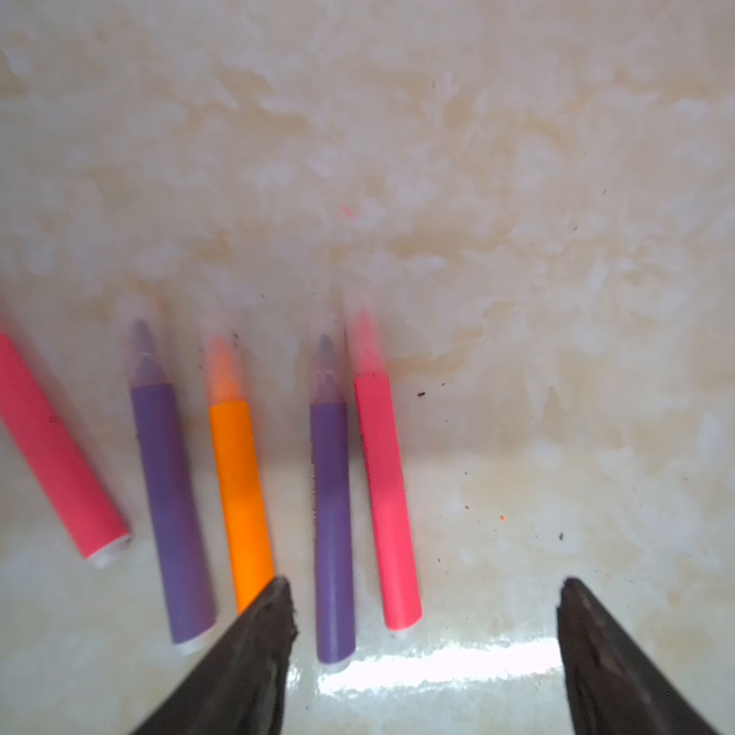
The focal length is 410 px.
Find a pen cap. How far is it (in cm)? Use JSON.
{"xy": [137, 310], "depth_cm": 17.6}
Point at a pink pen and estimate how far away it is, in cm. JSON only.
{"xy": [373, 396], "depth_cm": 16.9}
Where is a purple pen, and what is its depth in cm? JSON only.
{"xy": [329, 407], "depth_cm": 16.7}
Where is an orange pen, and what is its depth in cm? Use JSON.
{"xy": [251, 557], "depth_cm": 16.1}
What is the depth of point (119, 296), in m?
0.177
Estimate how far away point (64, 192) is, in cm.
18.0
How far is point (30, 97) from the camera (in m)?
0.182
